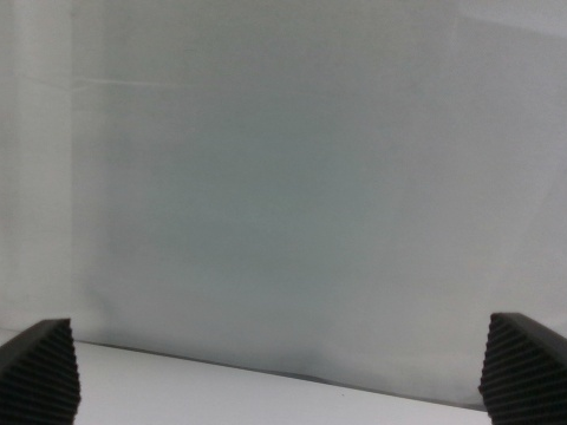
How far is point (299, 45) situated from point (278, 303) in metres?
0.277

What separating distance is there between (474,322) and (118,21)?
0.478 metres

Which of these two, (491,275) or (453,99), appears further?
(491,275)

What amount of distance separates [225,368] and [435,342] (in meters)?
0.246

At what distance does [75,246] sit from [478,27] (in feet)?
1.482

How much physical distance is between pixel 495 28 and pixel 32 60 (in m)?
0.419

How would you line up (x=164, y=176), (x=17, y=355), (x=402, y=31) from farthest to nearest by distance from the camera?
(x=164, y=176) → (x=402, y=31) → (x=17, y=355)

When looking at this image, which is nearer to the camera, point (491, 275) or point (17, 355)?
point (17, 355)

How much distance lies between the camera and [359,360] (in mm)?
622

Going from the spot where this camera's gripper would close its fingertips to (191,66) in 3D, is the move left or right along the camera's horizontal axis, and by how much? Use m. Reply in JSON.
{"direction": "left", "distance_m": 0.085}

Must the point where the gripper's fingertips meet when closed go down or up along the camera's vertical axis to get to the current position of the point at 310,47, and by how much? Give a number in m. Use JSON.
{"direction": "up", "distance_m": 0.181}

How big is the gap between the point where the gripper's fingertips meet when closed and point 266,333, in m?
0.503

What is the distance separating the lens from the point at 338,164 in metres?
0.527

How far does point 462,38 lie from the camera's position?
48.1 cm

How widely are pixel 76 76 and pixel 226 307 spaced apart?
11.36 inches

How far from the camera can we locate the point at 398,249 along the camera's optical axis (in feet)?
1.853

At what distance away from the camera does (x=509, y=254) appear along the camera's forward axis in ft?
1.863

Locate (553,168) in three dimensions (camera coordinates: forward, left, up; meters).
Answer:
(0.530, -0.258, 0.042)

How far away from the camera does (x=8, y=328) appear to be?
63.1 cm

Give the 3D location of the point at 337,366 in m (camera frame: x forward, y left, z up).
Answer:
(0.625, -0.062, -0.179)

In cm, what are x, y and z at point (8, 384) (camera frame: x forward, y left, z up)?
(9.1, 4.8, -3.0)

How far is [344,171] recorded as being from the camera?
530 millimetres

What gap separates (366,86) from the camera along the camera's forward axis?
0.497 metres

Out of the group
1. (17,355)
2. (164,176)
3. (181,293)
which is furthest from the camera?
(181,293)

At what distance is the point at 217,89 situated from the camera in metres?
0.498

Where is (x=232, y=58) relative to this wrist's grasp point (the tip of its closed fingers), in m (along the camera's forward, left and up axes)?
(0.368, 0.047, 0.173)

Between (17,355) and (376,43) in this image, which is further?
(376,43)
